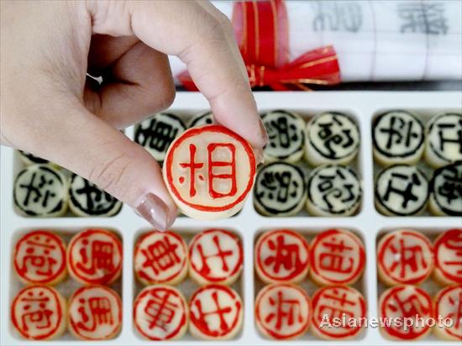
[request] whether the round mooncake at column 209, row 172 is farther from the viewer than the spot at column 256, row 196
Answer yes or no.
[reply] no
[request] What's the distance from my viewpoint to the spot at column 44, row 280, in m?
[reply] 0.420 m
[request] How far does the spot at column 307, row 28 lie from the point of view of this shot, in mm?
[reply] 439 mm
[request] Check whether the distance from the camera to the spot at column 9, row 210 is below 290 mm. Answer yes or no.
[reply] no
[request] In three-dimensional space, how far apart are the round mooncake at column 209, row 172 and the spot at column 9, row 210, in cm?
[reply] 13.8 cm
